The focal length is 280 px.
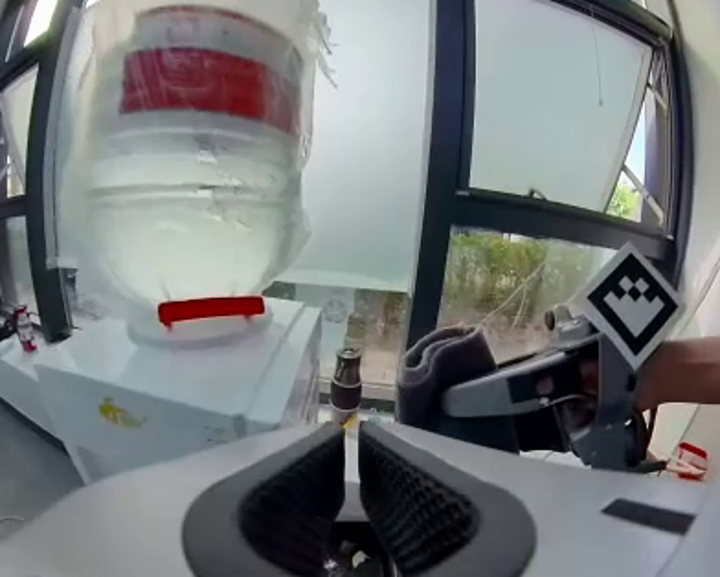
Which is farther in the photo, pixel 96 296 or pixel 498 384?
pixel 96 296

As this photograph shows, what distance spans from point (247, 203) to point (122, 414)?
0.228m

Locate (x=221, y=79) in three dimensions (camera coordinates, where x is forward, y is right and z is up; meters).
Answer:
(0.186, -0.115, 0.176)

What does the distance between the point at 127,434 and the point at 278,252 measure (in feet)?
0.796

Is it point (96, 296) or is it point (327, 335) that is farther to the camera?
point (327, 335)

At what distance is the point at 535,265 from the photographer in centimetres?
84.8

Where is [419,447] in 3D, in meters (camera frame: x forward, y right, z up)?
(0.084, 0.020, -0.053)

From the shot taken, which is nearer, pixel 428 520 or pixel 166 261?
pixel 428 520

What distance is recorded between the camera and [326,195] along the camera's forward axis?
78.8cm

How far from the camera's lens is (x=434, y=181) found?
2.255 ft

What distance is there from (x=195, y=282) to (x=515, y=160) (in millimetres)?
879

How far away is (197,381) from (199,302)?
76mm

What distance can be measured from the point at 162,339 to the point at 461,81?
853 mm

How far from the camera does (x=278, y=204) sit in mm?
272

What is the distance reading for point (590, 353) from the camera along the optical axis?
0.541 ft

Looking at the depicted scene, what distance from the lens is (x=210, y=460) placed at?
0.068 metres

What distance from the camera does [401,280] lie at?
83.3 centimetres

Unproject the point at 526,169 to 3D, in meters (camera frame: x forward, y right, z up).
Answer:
(0.741, 0.506, 0.359)

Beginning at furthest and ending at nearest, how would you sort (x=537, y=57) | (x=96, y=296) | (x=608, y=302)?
(x=537, y=57) → (x=96, y=296) → (x=608, y=302)

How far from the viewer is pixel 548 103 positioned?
67.5 cm

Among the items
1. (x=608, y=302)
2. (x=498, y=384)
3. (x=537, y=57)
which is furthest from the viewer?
(x=537, y=57)

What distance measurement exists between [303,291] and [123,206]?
2.388 ft

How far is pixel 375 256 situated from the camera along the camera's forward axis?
822 millimetres
